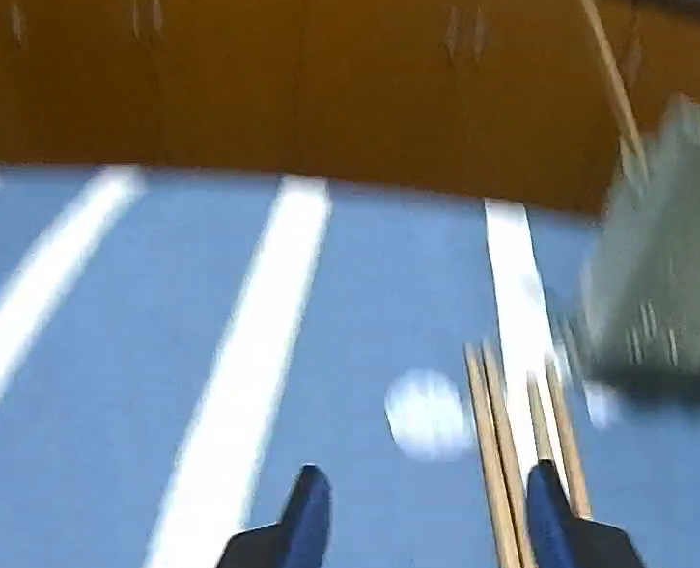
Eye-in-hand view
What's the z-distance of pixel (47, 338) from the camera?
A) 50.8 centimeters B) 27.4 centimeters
B) 27.4 centimeters
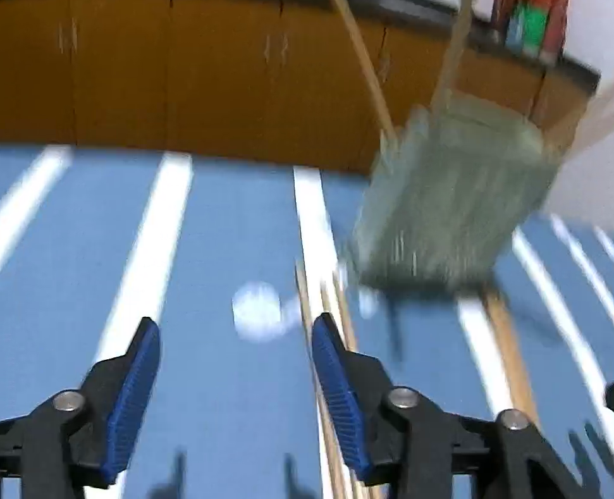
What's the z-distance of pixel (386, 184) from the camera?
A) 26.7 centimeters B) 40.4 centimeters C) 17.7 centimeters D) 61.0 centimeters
A) 26.7 centimeters
